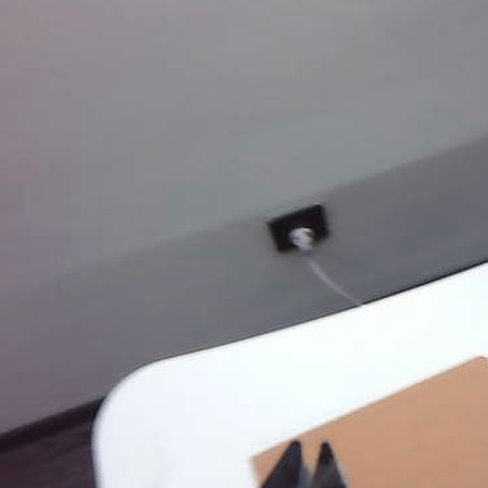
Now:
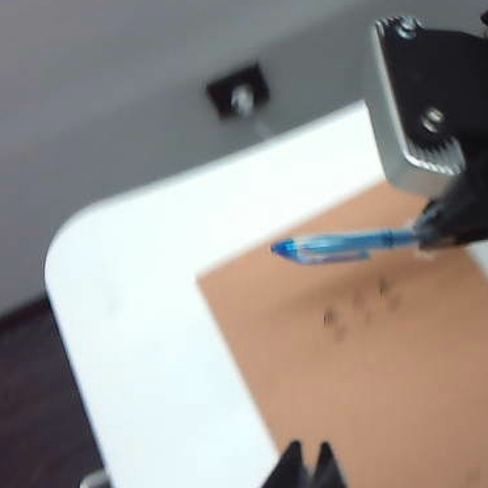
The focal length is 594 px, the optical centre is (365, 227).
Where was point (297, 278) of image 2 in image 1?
[358, 474]
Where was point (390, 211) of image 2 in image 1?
[464, 408]
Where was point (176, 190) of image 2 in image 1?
[241, 354]
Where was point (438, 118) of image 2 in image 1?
moved
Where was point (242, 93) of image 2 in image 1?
[300, 232]
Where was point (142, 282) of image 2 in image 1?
[193, 455]
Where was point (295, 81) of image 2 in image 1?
[353, 224]
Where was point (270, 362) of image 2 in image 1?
out of view
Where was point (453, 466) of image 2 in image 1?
out of view
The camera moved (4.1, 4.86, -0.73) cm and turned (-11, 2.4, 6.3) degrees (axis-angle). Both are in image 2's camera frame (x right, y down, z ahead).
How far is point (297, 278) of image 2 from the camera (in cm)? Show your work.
In image 1: (358, 474)
Lens distortion: small
Without the rotation = (358, 474) rotated by (11, -2.4, -6.3) degrees = (354, 350)
Shift in y = 350 - 278 = 72 px
Pixels from centre = 350 - 227 = 123 px
Depth = (focal length * move down - pixels from centre * move ahead) / shift = (594 * 4.86 - 123 * (-0.73)) / 72 = (2886.84 - (-89.79)) / 72 = 2976.63 / 72 = 41.3 cm
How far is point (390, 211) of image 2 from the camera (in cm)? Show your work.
In image 1: (464, 408)
Lens distortion: small
Without the rotation = (464, 408) rotated by (11, -2.4, -6.3) degrees = (448, 278)
Shift in y = 278 - 211 = 67 px
Pixels from centre = 278 - 227 = 51 px
Depth = (focal length * move down - pixels from centre * move ahead) / shift = (594 * 4.86 - 51 * (-0.73)) / 67 = (2886.84 - (-37.23)) / 67 = 2924.07 / 67 = 43.6 cm
